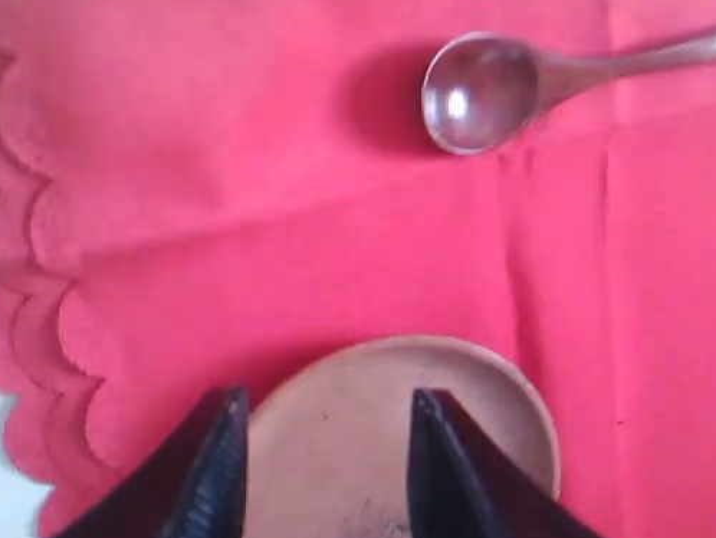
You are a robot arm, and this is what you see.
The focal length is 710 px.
deeper of the point at (423, 259) and the point at (629, 498): The point at (629, 498)
the point at (646, 325) depth value: 12.5 inches
the point at (345, 397) vs the point at (134, 494) nearer camera: The point at (134, 494)
the point at (687, 170) camera distance: 11.9 inches
